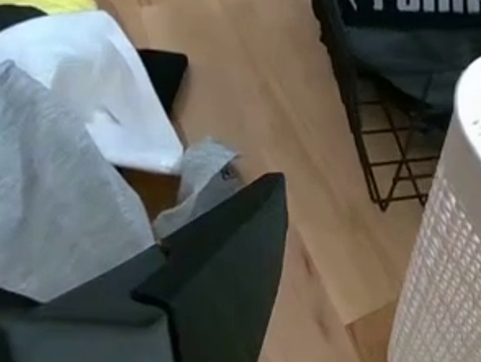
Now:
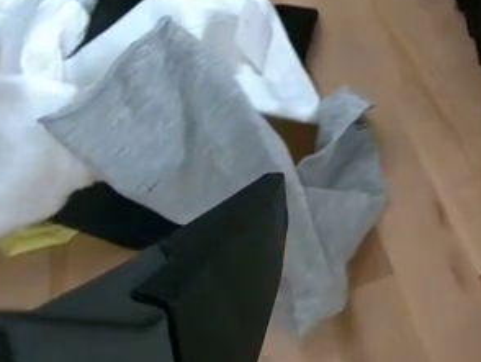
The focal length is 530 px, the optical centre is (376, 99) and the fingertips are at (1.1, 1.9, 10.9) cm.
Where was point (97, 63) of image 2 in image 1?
out of view
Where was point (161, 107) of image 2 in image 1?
out of view
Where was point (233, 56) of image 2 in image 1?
[86, 104]
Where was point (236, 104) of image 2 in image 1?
[85, 156]
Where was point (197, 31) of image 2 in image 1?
[44, 77]
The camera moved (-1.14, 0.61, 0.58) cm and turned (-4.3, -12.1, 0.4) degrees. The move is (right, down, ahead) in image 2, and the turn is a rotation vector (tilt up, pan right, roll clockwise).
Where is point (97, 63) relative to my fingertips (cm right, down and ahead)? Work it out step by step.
Match in image 1: out of view, so can't triangulate
Estimated depth: about 28.8 cm
Right of the camera = (x - centre x) * depth / focal length = (97 - 376) * 28.8 / 530 = -15.2 cm
Down from the camera = (y - centre y) * depth / focal length = (63 - 99) * 28.8 / 530 = -2.0 cm
Offset = (right, down, depth) - fingertips = (-15.2, -2.0, 28.8) - (1.1, 1.9, 10.9) = (-16.3, -3.9, 17.9) cm
Between the fingers? no
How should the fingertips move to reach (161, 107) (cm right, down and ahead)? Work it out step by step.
Match in image 1: out of view, so can't triangulate
Estimated depth: about 26.5 cm
Right of the camera = (x - centre x) * depth / focal length = (161 - 376) * 26.5 / 530 = -10.8 cm
Down from the camera = (y - centre y) * depth / focal length = (107 - 99) * 26.5 / 530 = 0.4 cm
Offset = (right, down, depth) - fingertips = (-10.8, 0.4, 26.5) - (1.1, 1.9, 10.9) = (-11.9, -1.5, 15.6) cm
Between the fingers? no
